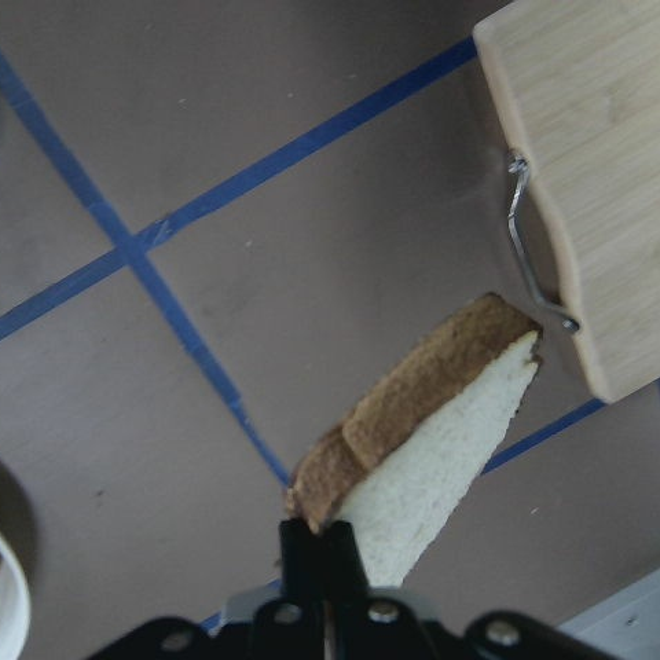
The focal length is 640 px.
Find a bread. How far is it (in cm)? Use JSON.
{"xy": [395, 468], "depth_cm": 15.4}
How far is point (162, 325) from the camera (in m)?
0.321
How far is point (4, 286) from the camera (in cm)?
29.7
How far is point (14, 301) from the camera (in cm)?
30.1
